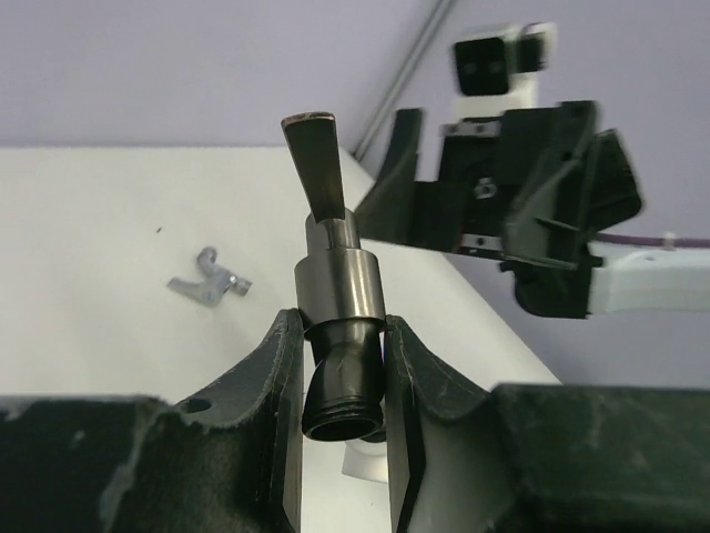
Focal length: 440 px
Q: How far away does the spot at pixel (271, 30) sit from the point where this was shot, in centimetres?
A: The camera is 67.7 centimetres from the spot at pixel (271, 30).
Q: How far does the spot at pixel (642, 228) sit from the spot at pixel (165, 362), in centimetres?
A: It's about 74.3 centimetres.
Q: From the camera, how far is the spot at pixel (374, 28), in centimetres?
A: Around 80.7 centimetres.
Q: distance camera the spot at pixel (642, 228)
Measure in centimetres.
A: Close to 71.5 centimetres.
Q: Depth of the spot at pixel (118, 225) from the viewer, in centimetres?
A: Maybe 55.5 centimetres.
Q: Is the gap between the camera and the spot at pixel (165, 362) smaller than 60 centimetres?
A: Yes.
